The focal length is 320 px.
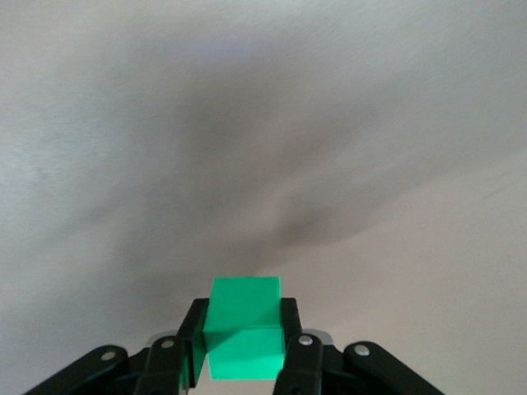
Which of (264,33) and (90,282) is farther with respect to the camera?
(90,282)

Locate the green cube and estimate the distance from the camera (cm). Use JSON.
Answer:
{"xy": [243, 326], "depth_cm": 13.7}

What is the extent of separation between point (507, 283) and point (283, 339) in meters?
0.209

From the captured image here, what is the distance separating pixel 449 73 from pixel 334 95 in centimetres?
6.2

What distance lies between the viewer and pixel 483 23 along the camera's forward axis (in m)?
0.159

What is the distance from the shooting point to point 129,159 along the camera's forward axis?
190mm

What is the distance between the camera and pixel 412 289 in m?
0.244

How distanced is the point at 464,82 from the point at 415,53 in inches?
1.34

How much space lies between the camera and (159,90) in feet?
0.562

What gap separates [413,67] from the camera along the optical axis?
0.168 meters

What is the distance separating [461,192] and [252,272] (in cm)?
15.1

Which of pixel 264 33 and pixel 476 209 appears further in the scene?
pixel 476 209

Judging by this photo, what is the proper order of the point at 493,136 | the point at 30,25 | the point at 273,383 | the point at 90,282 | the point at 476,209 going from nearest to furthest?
the point at 30,25, the point at 493,136, the point at 476,209, the point at 90,282, the point at 273,383

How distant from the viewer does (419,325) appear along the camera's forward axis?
0.863ft

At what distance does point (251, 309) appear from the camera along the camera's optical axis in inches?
5.74

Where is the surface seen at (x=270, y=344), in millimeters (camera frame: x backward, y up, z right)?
(-138, -63, 2)

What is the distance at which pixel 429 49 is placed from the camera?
165 millimetres

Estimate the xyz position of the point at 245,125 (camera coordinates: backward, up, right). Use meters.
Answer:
(-0.182, 0.042, -0.012)
